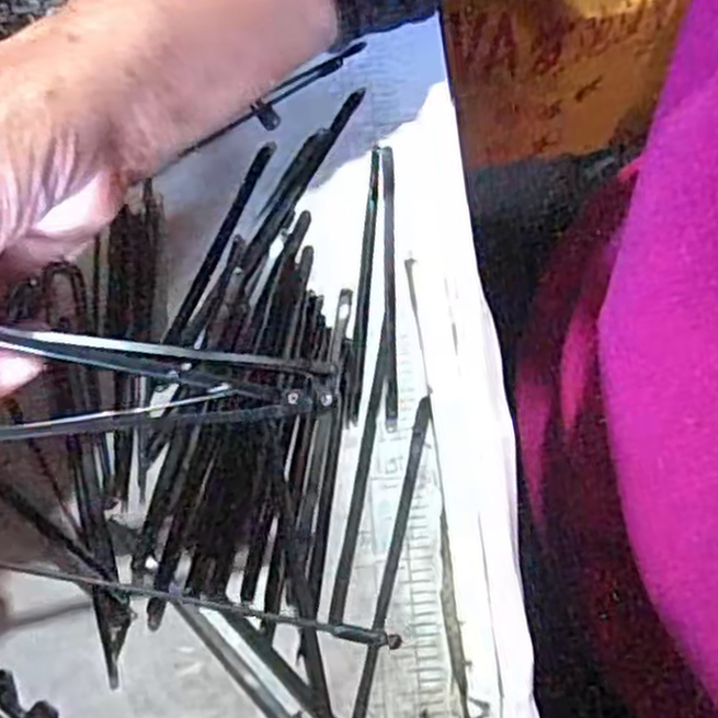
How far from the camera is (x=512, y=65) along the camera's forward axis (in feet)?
2.14

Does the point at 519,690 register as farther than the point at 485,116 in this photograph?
No

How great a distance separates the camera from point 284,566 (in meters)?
0.26

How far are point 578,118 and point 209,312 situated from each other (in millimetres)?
560

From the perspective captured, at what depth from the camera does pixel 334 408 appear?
272mm

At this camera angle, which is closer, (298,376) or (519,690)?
(519,690)

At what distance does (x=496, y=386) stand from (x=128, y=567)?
0.13 meters

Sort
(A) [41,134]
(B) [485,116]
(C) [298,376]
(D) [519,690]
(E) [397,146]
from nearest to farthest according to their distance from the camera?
(A) [41,134]
(D) [519,690]
(C) [298,376]
(E) [397,146]
(B) [485,116]

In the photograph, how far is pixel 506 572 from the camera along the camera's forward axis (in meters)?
0.26

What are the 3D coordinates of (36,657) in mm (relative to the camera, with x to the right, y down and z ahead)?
(-95, 87, 250)

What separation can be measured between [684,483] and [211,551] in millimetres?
147

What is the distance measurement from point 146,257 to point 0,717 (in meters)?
0.15

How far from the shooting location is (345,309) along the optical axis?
0.28 m

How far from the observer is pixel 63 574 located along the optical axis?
0.26 meters

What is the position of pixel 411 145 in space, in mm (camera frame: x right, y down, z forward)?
(19, -76, 305)

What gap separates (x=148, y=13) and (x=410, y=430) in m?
0.14

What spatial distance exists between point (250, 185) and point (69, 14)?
0.299ft

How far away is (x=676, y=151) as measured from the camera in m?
0.27

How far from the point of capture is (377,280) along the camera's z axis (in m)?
0.29

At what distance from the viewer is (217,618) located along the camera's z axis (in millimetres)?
254

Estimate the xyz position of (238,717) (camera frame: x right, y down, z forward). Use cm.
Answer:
(-3.5, 10.3, 24.4)

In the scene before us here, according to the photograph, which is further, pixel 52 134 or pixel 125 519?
pixel 125 519

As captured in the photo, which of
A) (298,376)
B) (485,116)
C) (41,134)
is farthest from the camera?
(485,116)
